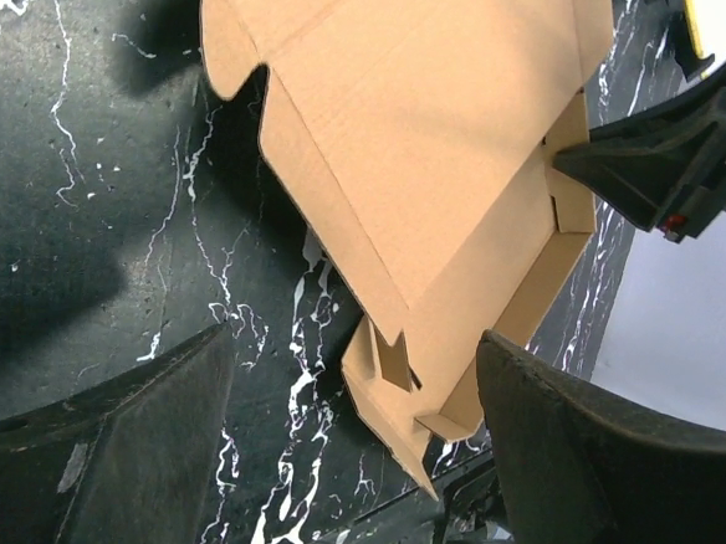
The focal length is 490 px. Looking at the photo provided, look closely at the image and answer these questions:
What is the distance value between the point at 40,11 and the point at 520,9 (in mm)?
194

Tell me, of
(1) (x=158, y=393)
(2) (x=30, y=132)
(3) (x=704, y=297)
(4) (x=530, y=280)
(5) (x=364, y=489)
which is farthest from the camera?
(3) (x=704, y=297)

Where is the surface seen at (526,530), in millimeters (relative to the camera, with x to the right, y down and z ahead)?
(35, 56, 103)

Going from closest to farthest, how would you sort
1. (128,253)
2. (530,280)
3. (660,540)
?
(660,540)
(128,253)
(530,280)

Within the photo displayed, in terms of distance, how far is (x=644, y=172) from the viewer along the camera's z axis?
0.987ft

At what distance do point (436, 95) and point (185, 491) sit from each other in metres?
0.166

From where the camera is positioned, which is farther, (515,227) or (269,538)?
(515,227)

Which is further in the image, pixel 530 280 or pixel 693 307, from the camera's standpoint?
pixel 693 307

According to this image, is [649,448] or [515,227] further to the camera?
[515,227]

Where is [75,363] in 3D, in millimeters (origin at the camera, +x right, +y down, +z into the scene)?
(-94, 30, 156)

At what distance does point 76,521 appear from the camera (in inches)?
2.67

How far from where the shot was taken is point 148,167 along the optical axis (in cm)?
15.7

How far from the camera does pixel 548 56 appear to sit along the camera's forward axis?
255 millimetres

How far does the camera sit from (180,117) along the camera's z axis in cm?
16.1

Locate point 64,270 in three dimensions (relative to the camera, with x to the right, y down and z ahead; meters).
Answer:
(-0.091, -0.001, 0.146)

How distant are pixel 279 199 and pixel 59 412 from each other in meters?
0.130

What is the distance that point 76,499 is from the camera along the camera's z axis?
0.223 ft

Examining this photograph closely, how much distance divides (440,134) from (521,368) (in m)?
0.126

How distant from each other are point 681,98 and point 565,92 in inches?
2.82

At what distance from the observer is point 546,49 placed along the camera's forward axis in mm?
252

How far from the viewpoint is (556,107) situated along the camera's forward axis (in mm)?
275

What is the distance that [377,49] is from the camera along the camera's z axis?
169 mm

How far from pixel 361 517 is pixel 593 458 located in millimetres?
274
